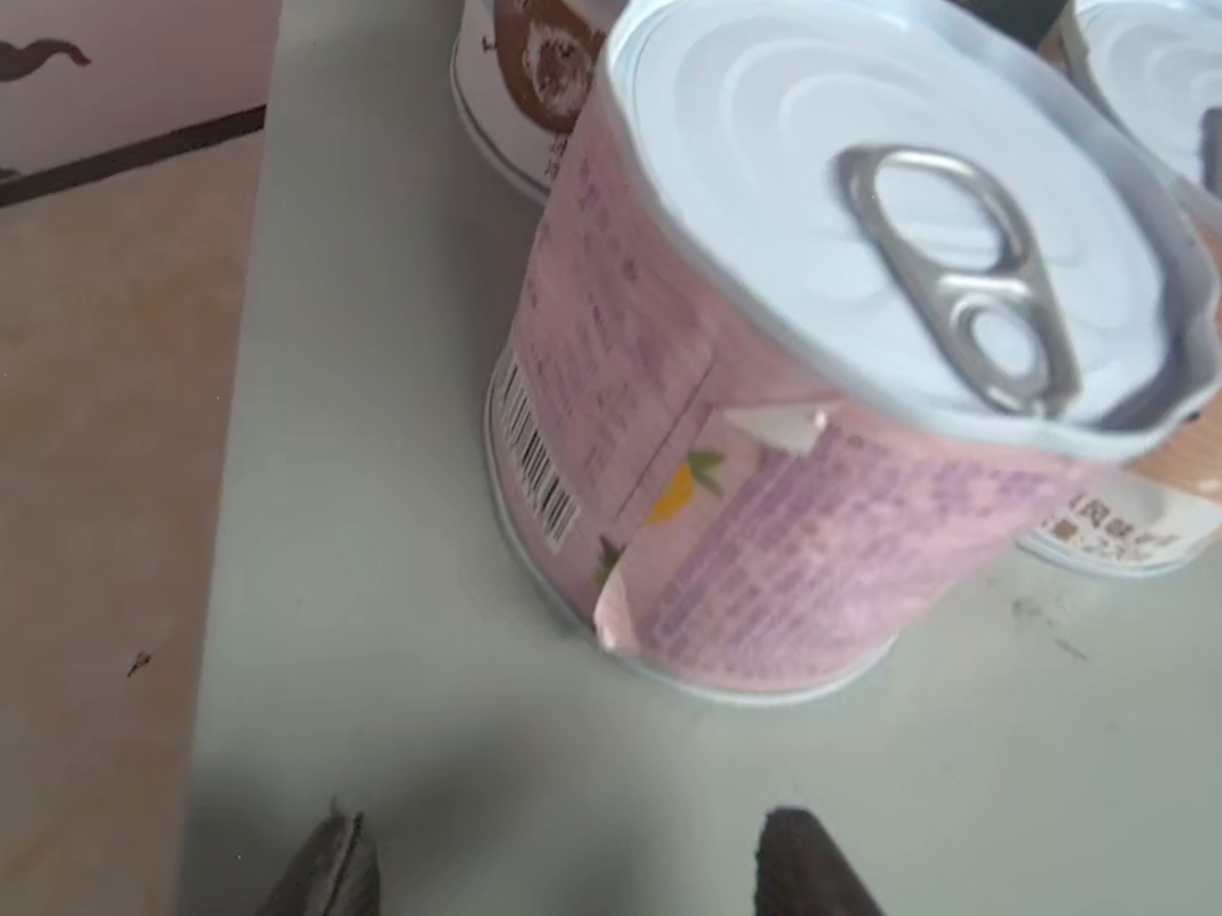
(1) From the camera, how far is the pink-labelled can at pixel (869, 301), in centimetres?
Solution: Roughly 8.5 cm
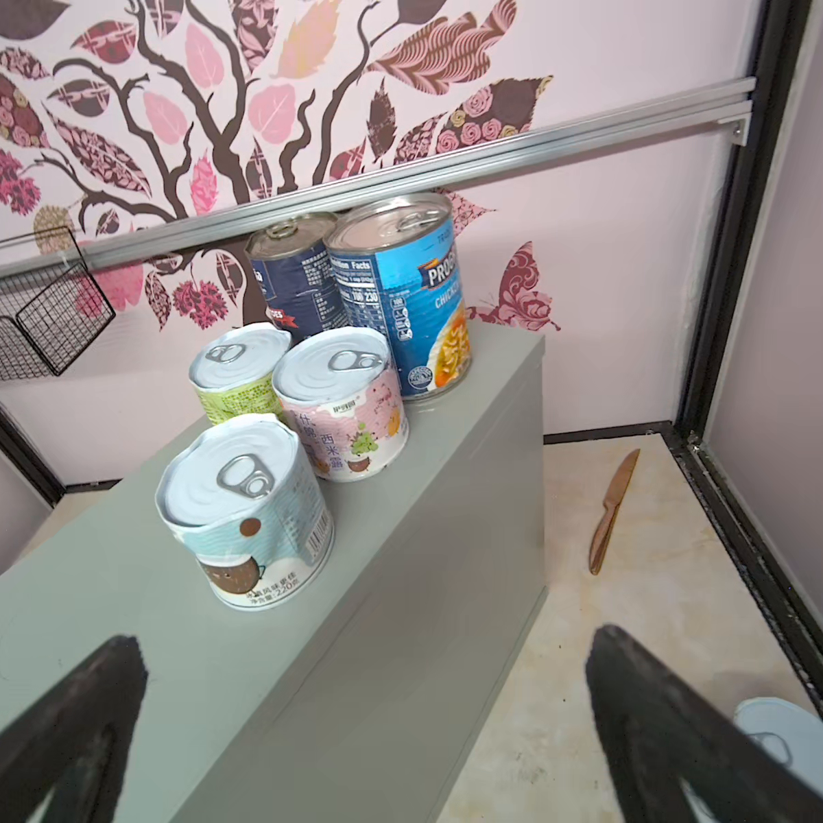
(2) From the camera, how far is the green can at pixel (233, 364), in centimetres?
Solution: Roughly 31.8 cm
